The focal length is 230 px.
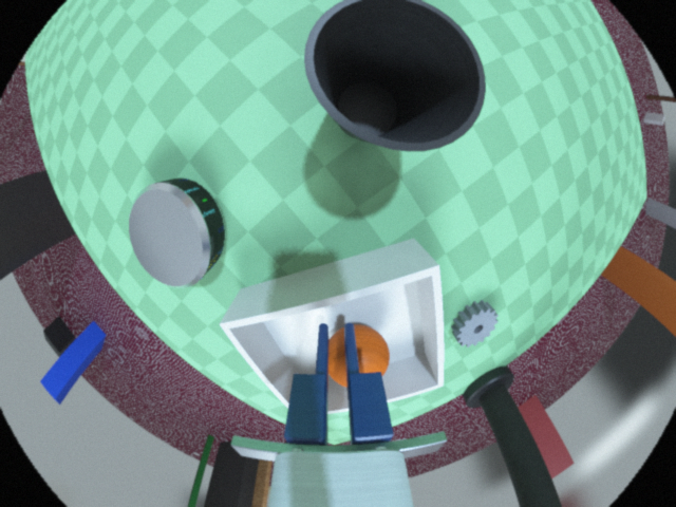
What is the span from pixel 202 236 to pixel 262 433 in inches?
85.51

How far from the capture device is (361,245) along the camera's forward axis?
17.8 centimetres

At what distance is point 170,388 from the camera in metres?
1.280

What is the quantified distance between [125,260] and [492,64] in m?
0.405

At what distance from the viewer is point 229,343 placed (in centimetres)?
22.0

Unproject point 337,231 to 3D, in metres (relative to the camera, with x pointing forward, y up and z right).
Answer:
(0.173, 0.016, 0.000)

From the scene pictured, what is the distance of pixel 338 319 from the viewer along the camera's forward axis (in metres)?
0.203

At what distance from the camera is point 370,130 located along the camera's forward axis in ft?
0.462

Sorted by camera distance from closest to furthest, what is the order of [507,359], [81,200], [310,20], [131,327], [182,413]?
[310,20], [81,200], [507,359], [131,327], [182,413]

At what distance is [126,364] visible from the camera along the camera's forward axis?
3.991 feet

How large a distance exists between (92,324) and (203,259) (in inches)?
82.48

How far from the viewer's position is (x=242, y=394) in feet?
0.857

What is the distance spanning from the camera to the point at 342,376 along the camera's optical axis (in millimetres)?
159

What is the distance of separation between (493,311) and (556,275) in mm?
124

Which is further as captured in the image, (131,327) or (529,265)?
(131,327)

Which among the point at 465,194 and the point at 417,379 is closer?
the point at 465,194

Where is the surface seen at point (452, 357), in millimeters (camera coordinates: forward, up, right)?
(239, -127, 140)
